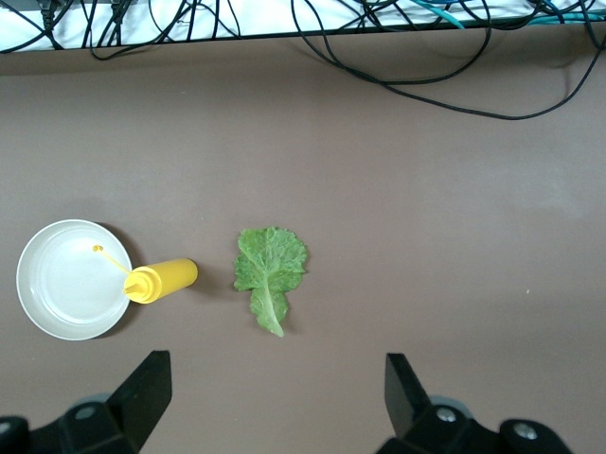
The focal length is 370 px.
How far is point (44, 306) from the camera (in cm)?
60.8
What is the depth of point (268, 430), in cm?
59.5
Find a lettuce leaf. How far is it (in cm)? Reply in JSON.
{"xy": [271, 274], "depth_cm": 57.4}
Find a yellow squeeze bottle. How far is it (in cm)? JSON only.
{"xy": [161, 280], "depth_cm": 47.2}
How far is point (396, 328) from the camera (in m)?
0.581
